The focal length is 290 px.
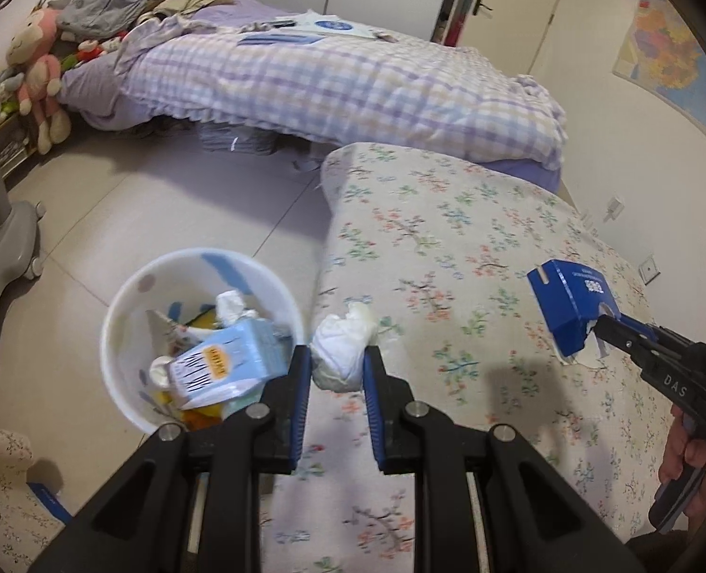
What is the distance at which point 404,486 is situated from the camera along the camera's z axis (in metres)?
0.17

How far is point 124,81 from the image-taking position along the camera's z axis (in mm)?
477

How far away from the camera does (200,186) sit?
2.393ft

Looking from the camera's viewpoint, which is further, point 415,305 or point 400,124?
point 400,124

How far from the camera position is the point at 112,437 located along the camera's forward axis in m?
0.34

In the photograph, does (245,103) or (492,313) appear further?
(245,103)

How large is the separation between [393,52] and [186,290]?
25.16 inches

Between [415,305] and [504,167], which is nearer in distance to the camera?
[415,305]

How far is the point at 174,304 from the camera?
0.29 meters

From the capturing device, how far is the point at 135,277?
216mm

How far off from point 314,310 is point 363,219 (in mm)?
123

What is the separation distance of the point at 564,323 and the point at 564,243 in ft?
1.10

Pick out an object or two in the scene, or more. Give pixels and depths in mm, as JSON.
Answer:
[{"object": "floral-covered table", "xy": [467, 250], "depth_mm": 317}, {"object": "light blue carton", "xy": [225, 364], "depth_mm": 213}, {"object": "white trash bin", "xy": [121, 364], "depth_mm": 193}, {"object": "crumpled white tissue wad", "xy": [344, 352], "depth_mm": 114}, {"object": "purple checked quilt", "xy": [348, 80], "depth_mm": 451}]

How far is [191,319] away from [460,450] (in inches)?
13.48

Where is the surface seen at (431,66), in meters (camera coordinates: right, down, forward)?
(0.178, -0.473, 0.479)

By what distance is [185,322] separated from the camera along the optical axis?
0.32 meters

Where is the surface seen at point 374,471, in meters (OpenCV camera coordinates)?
(0.016, 0.128, 0.173)

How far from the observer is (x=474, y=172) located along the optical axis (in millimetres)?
404
